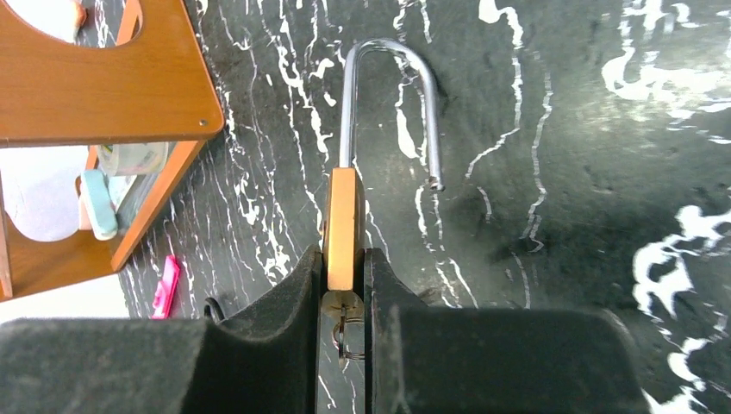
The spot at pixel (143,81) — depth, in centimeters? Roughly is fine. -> 29
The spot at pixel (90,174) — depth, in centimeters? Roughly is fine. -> 57
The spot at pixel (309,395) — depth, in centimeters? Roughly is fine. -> 8
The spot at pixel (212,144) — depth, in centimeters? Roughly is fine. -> 36
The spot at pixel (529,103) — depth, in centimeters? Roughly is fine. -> 16
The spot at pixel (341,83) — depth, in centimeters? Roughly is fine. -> 23
